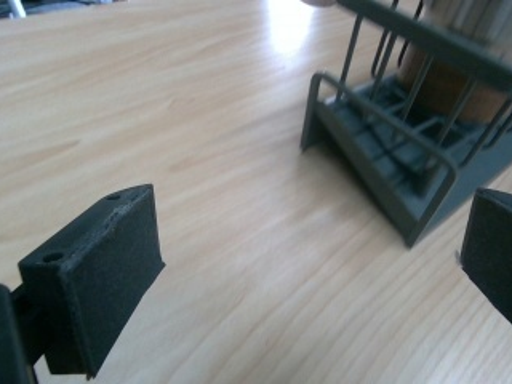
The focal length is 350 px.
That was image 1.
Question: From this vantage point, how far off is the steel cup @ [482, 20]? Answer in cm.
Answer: approximately 14.8cm

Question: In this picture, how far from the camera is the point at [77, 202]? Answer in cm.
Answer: approximately 19.4cm

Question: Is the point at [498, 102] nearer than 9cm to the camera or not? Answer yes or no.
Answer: no

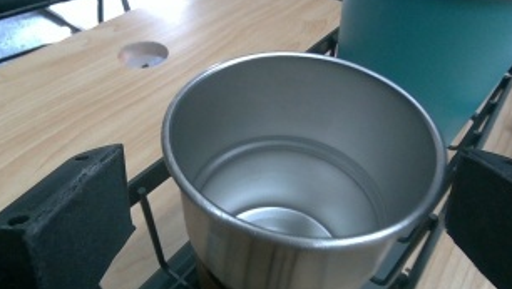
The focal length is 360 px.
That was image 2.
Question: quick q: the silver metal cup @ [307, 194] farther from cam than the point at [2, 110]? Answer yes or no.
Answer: no

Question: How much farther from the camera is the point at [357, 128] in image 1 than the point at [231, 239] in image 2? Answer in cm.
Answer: 11.1cm

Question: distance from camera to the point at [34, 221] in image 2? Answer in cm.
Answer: approximately 6.0cm

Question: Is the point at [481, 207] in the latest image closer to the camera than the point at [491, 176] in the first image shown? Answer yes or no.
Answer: yes

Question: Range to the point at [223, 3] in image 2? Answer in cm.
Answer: approximately 44.9cm

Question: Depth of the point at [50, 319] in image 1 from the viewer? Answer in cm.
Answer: approximately 6.5cm

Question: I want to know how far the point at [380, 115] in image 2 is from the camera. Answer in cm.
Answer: approximately 12.6cm

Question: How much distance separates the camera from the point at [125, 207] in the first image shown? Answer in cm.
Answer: approximately 8.2cm

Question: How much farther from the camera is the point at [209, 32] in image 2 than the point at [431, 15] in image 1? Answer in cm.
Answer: 23.2cm

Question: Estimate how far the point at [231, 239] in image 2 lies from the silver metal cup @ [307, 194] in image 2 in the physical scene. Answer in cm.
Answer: approximately 8.4cm

